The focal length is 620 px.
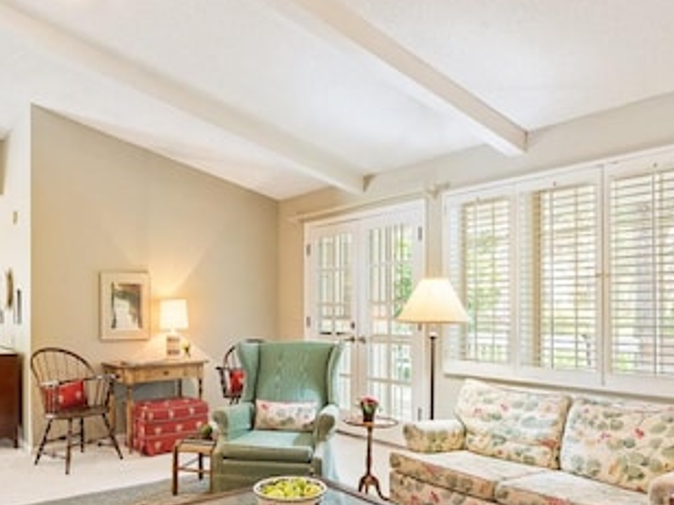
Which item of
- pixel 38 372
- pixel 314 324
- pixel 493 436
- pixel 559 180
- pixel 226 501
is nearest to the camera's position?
pixel 226 501

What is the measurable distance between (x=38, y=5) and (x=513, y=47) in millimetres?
2788

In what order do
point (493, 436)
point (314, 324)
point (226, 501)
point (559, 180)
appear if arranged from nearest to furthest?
point (226, 501), point (493, 436), point (559, 180), point (314, 324)

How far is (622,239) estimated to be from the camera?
3802 mm

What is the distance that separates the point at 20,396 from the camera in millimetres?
5085

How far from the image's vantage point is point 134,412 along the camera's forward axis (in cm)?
494

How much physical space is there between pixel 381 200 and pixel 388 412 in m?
1.83

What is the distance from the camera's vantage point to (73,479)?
4111 millimetres

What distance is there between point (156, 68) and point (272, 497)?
3.09m

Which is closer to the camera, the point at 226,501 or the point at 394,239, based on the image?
the point at 226,501

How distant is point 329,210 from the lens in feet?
19.4

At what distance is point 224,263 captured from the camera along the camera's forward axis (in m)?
6.15

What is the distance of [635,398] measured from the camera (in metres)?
3.67

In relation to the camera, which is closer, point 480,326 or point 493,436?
point 493,436

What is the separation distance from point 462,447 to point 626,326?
3.95 feet

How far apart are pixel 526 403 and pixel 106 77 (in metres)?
3.40

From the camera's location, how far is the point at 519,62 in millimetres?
3515

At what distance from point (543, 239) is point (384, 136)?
1.39m

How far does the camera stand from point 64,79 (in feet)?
14.9

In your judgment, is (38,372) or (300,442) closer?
(300,442)

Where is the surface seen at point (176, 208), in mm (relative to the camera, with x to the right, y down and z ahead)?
(-1570, -408, 5866)

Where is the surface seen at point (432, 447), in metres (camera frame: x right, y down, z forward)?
(0.52, 1.10, 3.43)

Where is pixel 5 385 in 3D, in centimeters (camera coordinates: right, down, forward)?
(-286, 115, 502)
